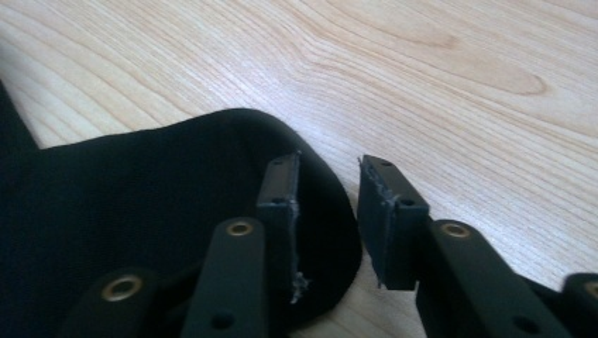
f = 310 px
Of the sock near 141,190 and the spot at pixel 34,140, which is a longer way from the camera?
the spot at pixel 34,140
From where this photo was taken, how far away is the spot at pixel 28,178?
0.113 m
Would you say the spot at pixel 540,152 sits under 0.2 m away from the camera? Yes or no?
yes
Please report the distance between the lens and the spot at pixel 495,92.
0.130 m
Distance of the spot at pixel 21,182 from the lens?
0.112 m
